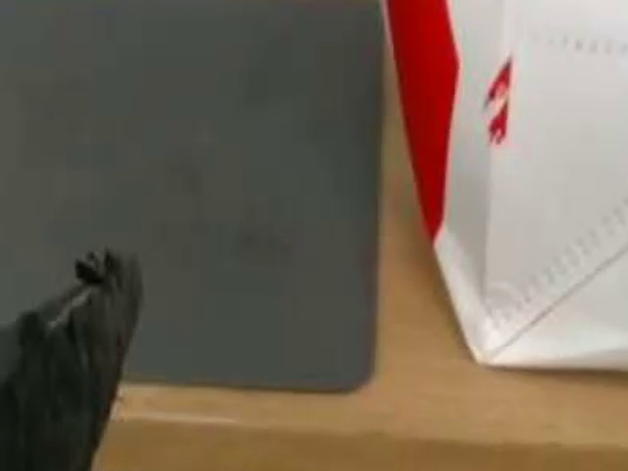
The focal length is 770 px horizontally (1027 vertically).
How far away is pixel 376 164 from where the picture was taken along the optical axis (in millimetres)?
434

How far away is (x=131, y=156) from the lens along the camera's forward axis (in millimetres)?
442

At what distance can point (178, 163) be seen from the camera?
17.18 inches

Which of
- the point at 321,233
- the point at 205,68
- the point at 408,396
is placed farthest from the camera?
the point at 205,68

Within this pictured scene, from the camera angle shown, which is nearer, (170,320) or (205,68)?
(170,320)

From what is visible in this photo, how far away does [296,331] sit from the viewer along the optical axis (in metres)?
0.329

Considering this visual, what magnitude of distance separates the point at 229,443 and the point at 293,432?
0.083ft

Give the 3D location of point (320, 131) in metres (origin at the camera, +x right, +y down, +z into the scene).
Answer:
(0.005, -0.046, 0.464)

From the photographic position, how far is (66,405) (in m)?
0.110

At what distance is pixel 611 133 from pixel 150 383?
18.8 cm

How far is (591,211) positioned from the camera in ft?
0.891

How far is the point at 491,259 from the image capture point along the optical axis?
289 millimetres

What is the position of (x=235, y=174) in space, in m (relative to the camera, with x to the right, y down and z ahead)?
(-0.041, -0.024, 0.428)

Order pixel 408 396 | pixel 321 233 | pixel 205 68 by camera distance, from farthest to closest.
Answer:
pixel 205 68
pixel 321 233
pixel 408 396

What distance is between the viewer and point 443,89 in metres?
0.287

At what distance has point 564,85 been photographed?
0.260 meters

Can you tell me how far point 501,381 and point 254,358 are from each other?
0.329 ft

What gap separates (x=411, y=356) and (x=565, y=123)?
0.321 feet

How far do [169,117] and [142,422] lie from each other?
208 mm

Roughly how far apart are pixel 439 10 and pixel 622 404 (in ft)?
0.442

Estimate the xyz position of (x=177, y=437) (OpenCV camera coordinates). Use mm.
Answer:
(-51, 58, 298)
